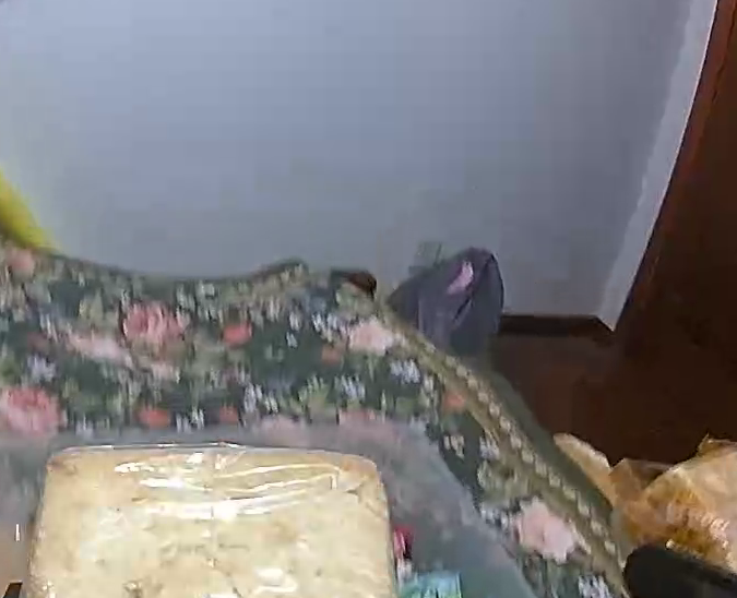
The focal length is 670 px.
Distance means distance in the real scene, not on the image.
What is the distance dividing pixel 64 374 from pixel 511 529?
13.18 inches

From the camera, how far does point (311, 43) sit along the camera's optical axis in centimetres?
144.8

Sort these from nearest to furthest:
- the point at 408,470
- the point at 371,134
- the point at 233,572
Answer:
the point at 233,572, the point at 408,470, the point at 371,134

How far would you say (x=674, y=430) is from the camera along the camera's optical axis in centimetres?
204.1

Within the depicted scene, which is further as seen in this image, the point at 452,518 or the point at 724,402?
the point at 724,402

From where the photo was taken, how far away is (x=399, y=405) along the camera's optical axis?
1.845ft

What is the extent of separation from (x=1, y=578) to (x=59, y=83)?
126.3 centimetres

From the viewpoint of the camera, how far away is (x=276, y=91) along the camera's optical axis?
4.805 ft

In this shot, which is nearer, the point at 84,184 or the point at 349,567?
the point at 349,567

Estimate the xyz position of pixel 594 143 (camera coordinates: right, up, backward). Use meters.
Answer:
(0.720, 0.499, -1.992)

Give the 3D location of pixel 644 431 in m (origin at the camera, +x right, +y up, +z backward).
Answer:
(0.902, -0.375, -2.001)

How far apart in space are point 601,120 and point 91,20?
1.471m

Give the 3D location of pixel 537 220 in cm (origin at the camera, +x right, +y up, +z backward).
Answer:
(52.9, 25.1, -203.7)

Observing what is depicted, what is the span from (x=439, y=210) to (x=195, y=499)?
1.786 meters

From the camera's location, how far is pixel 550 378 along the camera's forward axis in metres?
2.074

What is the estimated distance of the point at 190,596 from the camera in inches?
3.28

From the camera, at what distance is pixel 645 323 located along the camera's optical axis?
2197 millimetres

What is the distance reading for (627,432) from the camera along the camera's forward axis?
6.372ft

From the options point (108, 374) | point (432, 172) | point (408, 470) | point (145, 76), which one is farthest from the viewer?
point (432, 172)

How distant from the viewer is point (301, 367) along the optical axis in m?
0.590

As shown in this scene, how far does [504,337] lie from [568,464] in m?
1.700

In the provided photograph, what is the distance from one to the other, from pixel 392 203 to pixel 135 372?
131.5 centimetres

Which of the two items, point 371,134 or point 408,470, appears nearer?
point 408,470
